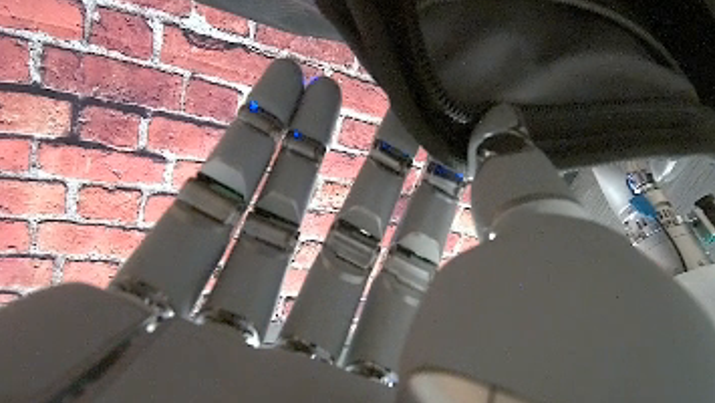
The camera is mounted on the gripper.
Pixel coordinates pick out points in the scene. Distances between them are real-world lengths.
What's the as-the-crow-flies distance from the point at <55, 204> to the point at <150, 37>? 30.1 cm
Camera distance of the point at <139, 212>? 80.5 cm
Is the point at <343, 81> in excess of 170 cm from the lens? No
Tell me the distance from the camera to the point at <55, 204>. 73.9 cm
